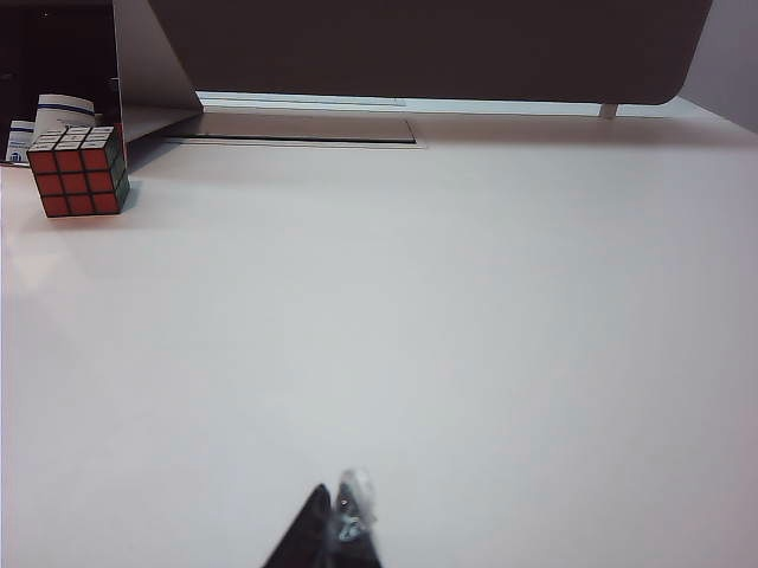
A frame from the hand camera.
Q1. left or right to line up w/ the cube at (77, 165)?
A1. Relative to the end effector, the cube at (77, 165) falls on the left.

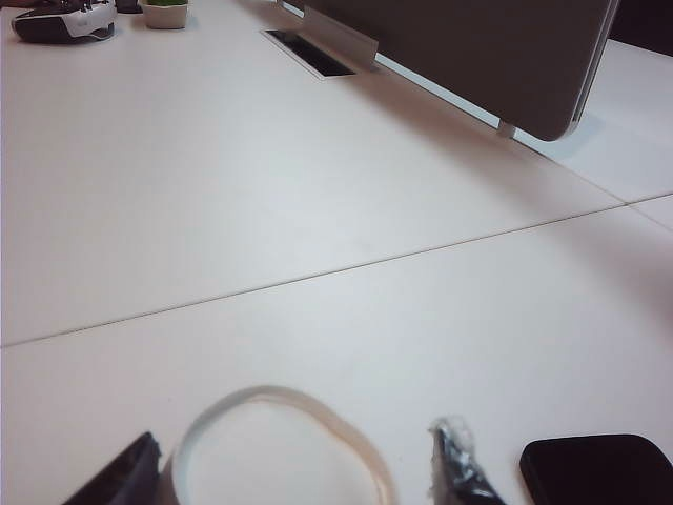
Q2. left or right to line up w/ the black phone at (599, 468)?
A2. Relative to the end effector, the black phone at (599, 468) falls on the right.

